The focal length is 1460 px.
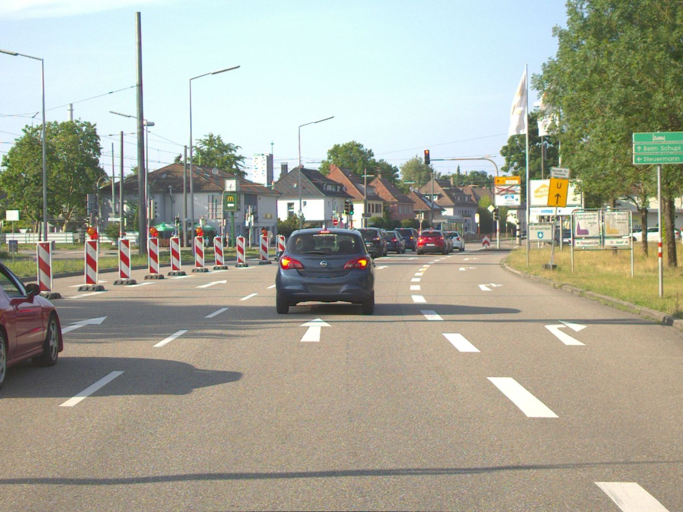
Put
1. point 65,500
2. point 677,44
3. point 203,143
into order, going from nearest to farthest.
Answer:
point 65,500 < point 677,44 < point 203,143

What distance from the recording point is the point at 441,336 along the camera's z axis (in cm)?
1991

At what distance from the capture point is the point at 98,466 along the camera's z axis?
30.1 ft

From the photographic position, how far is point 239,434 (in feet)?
34.8

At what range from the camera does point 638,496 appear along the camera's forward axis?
27.4 ft

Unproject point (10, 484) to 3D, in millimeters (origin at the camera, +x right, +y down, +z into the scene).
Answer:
(-1921, 1323, 8484)

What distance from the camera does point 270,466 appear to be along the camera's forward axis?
9.20 meters

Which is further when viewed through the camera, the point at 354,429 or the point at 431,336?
the point at 431,336

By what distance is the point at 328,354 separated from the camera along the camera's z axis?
672 inches

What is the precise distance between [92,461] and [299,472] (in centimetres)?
137

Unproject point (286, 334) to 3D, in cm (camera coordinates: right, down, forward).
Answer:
(-76, 107, 2001)

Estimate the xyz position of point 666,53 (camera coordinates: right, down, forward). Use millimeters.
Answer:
(8666, -5341, 39013)

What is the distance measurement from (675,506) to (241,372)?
25.1 feet

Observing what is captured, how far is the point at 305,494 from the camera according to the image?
838 cm

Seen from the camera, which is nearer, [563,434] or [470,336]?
[563,434]

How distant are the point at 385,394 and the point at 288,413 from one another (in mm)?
1535

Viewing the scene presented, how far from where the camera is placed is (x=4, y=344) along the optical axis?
12835 millimetres

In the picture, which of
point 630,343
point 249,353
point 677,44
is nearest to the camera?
point 249,353

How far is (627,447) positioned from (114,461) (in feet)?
11.5

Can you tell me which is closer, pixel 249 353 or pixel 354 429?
pixel 354 429

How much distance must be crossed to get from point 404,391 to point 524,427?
2544 mm

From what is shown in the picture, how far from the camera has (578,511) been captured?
312 inches

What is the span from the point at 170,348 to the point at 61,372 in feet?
9.92
